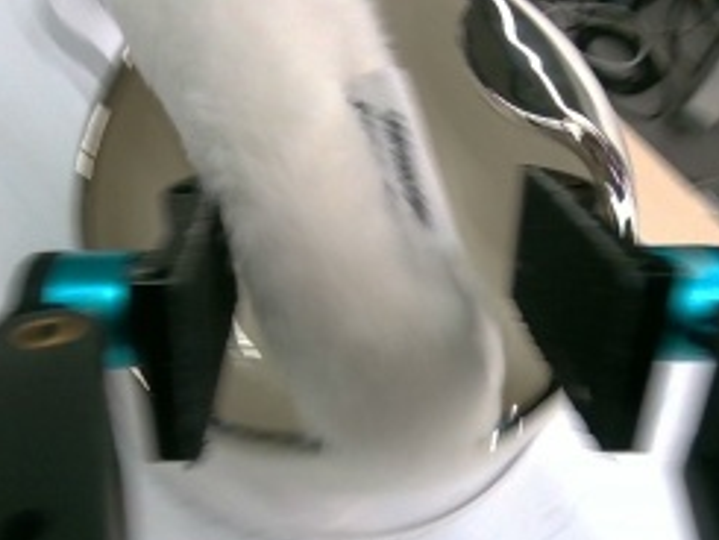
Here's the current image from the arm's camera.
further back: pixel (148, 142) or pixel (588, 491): Pixel (588, 491).
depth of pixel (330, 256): 9.5 cm.
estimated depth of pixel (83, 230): 14.1 cm.
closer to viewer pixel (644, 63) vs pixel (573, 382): Pixel (573, 382).
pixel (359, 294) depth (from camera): 9.5 cm.
